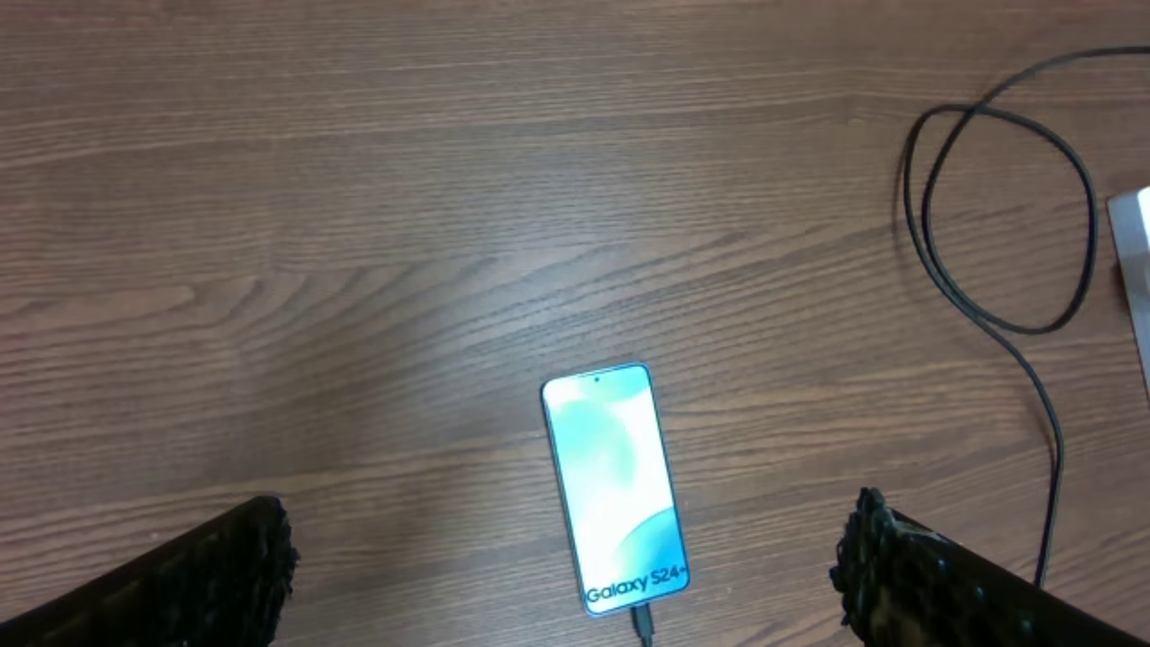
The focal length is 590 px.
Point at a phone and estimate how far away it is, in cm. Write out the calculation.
Location: (613, 468)
Endpoints: (593, 371), (639, 602)
Apparent size = sqrt((639 - 593)**2 + (602 - 371)**2) = 236 px
True size ~ 15.7 cm
Depth = focal length * true size / apparent size = 590 * 15.7 / 236 = 39.2 cm
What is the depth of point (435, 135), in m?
0.39
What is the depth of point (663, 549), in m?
0.39
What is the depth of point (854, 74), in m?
0.47
